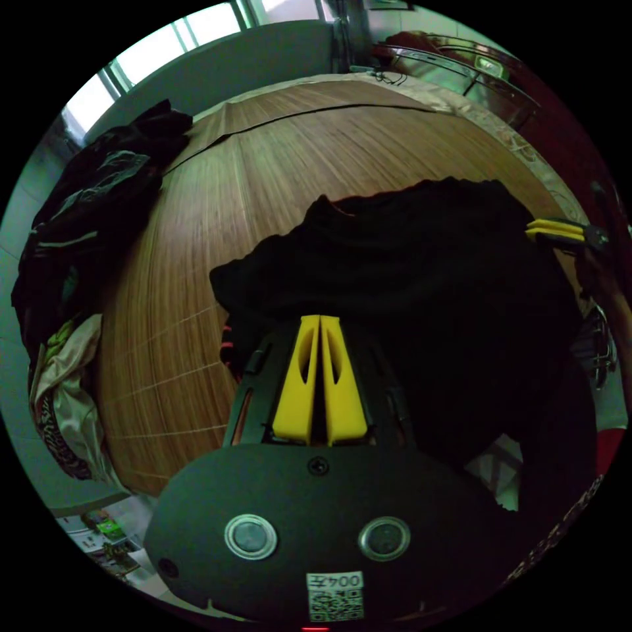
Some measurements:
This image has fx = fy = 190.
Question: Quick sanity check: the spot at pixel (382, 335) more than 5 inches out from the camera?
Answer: yes

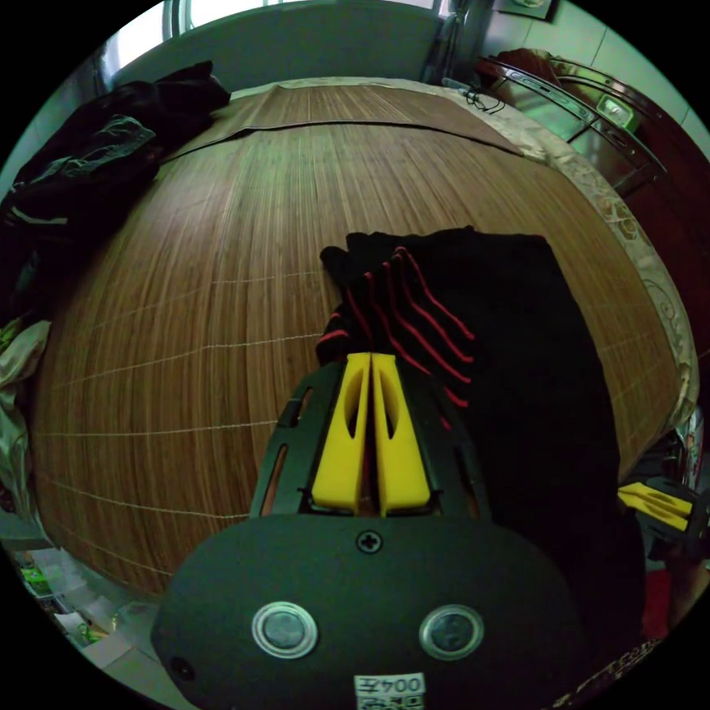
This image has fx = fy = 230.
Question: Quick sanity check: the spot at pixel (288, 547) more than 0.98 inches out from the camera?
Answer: yes

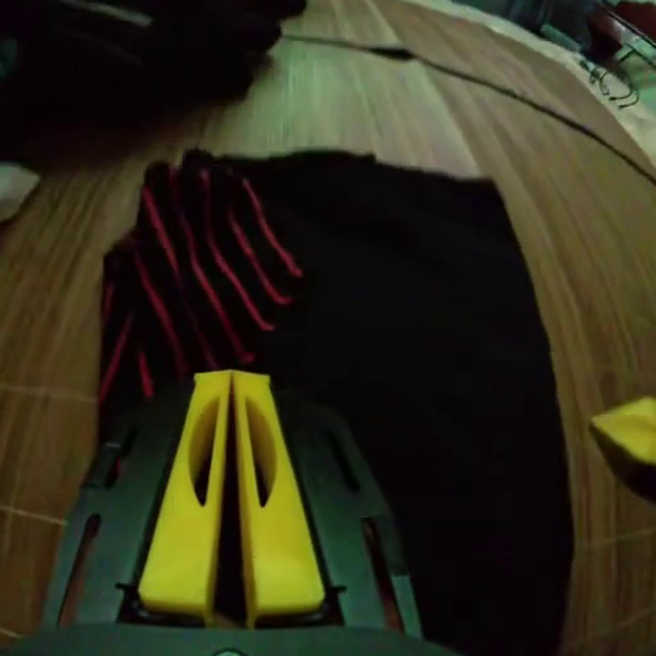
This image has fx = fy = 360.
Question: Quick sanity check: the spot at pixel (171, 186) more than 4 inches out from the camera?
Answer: yes

